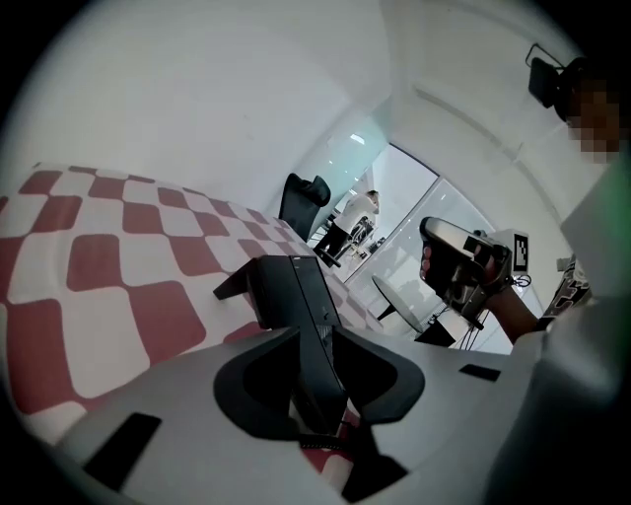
The distance of the surface at 364,309 from the surface at 385,261 is about 1495 mm.
The surface at 207,286 appears at a camera distance of 153 mm.
Of the two, the surface at 419,257 and the surface at 364,309, the one nearest the camera is the surface at 364,309.
Depth comparison of the surface at 224,336 and the surface at 248,200: the farther is the surface at 248,200.
The camera is separated from the surface at 416,219 by 1592 mm.
The camera's distance to the surface at 385,261 comes out to 1783 mm.
Taking depth into account, the surface at 419,257 and the surface at 207,286 are 2029 mm apart.
